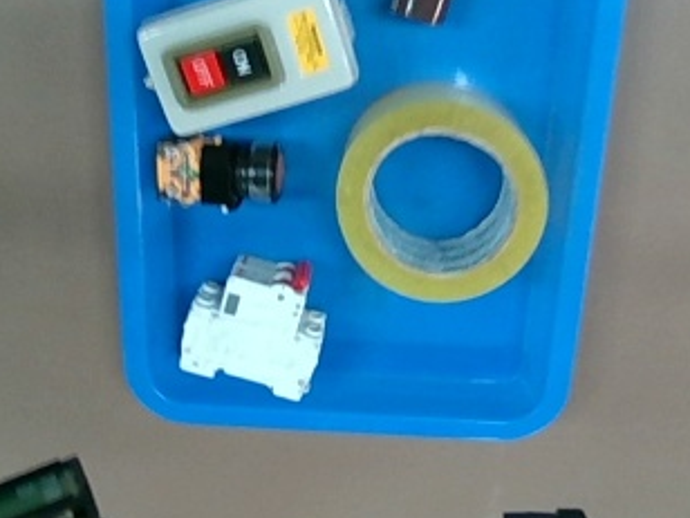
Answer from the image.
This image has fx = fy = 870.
Out of pixel 370,164 and pixel 644,261, which one is the farther away?
Pixel 644,261.
How far from the camera would you say pixel 677,324 is?
530 mm.
Is pixel 240,144 nearer to the camera than pixel 160,510, or the other way round?
Pixel 240,144.
Checking: how far is pixel 476,153 from my camera right now?
494 mm.
how far away is pixel 677,324 from pixel 240,144
286 mm.
Range to pixel 491,140?
439 mm.
need distance pixel 160,510 to pixel 370,164
300 mm.
